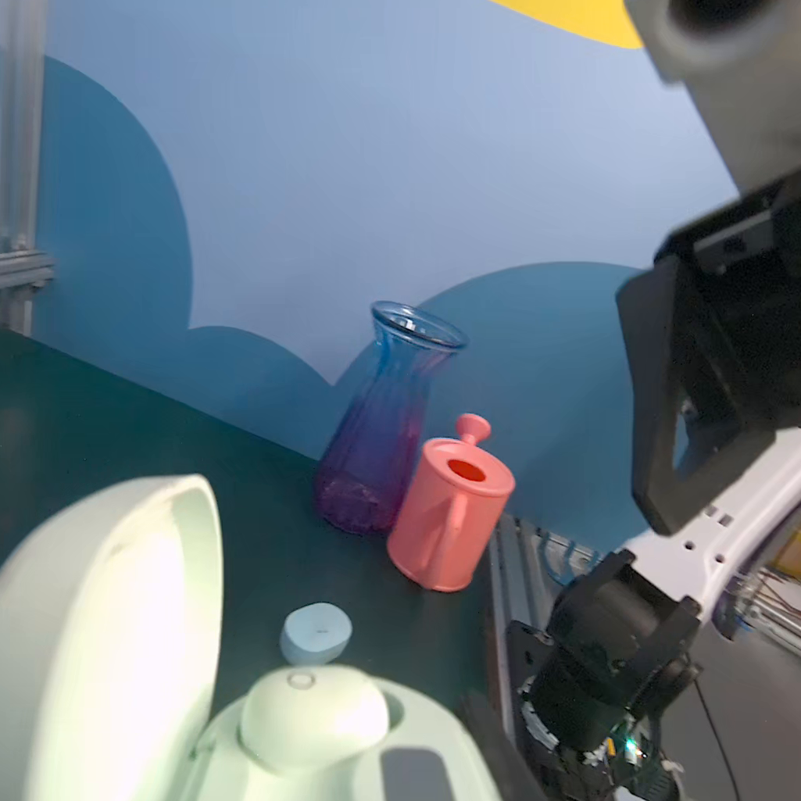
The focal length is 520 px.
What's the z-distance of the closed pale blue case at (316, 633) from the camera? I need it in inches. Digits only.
16.4
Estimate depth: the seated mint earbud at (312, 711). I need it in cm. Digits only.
7.7
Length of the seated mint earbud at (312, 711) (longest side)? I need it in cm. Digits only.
2.3
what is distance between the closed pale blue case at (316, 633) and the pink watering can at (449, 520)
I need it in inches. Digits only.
6.5
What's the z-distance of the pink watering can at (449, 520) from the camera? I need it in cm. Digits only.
49.8
